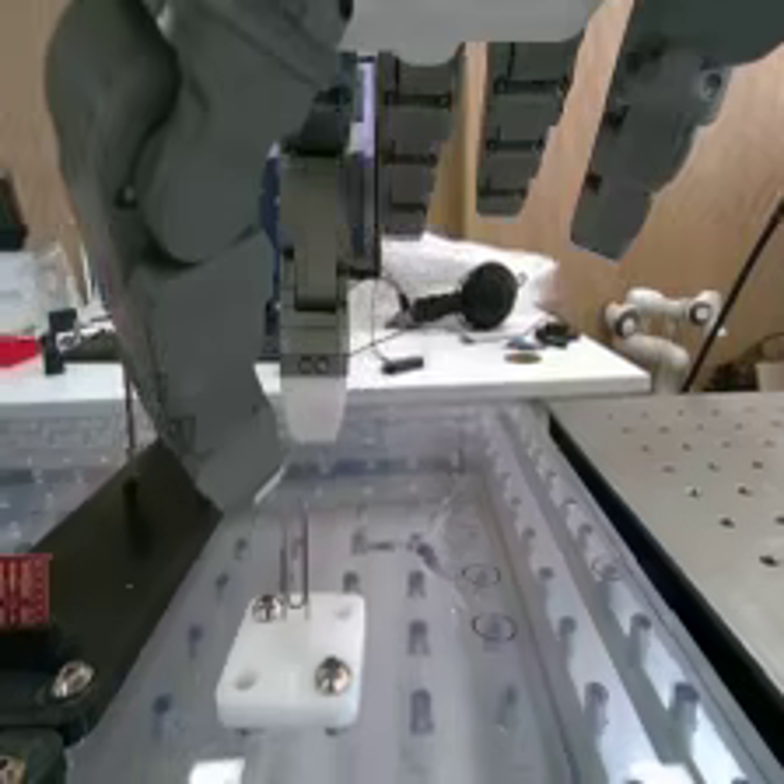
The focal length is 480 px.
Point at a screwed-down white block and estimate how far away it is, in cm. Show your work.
Location: (299, 666)
Edges: (229, 663), (362, 663)
Size in pixels = 362 − 229 = 133 px
Physical size ≈ 3.8 cm
Depth = focal length × physical size / size in pixels = 480 × 3.8 / 133 = 13.7 cm
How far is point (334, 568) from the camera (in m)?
0.188
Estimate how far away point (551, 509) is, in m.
0.219
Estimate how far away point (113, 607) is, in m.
0.160
